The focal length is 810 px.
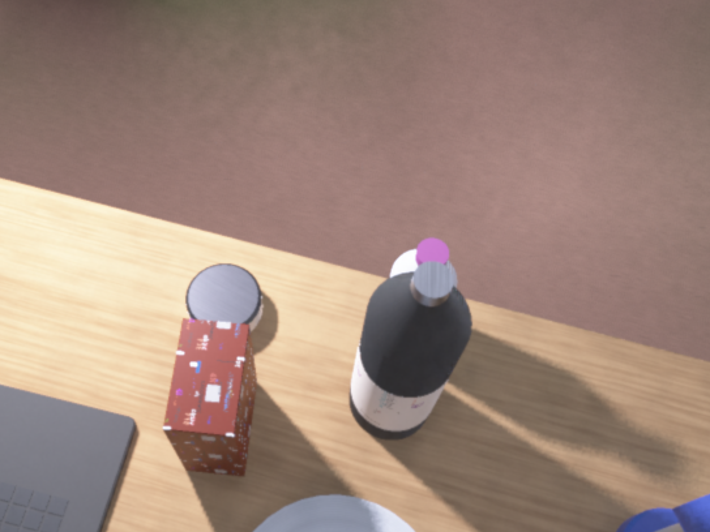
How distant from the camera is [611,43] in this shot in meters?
1.956

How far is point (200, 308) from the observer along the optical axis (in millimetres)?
882

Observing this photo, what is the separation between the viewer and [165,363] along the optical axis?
0.888 metres

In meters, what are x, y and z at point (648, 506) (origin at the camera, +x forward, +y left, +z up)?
(0.860, -0.297, -0.245)

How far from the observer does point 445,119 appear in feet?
6.006

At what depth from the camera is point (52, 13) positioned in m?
1.896

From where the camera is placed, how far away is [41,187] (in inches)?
66.42

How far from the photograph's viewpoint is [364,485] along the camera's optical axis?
0.847 metres

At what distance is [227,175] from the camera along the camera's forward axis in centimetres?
173.0

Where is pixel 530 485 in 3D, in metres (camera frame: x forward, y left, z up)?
(0.860, -0.179, -0.226)

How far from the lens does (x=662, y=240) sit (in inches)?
68.11
